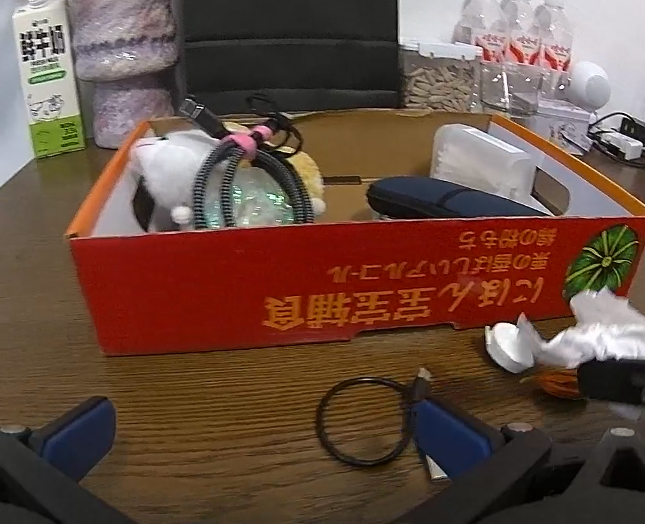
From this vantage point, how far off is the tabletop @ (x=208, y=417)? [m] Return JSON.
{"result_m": 0.200}

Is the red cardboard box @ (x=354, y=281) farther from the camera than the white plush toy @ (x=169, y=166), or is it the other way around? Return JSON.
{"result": "white plush toy"}

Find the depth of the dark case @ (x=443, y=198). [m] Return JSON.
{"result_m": 0.298}

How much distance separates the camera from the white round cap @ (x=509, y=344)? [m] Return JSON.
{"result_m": 0.229}

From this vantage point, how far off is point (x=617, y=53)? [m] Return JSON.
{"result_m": 0.669}

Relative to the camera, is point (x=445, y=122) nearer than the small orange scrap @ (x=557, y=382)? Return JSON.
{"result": false}

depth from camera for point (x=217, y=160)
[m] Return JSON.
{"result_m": 0.262}

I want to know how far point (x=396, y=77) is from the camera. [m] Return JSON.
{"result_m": 0.551}

